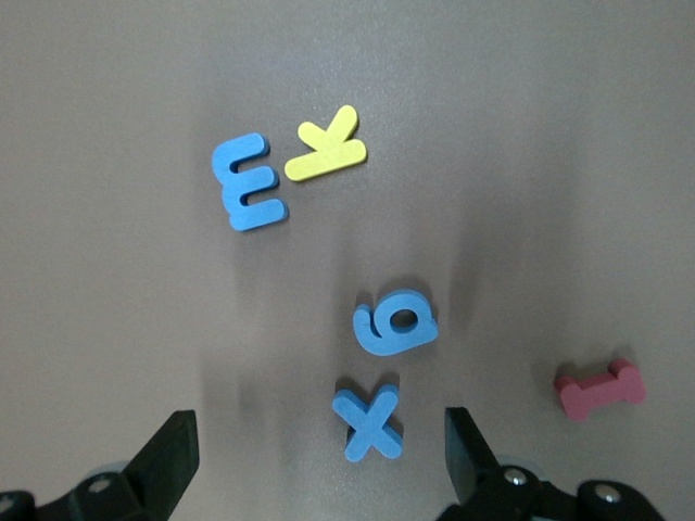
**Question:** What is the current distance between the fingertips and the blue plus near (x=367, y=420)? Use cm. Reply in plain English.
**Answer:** Close to 2.6 centimeters.

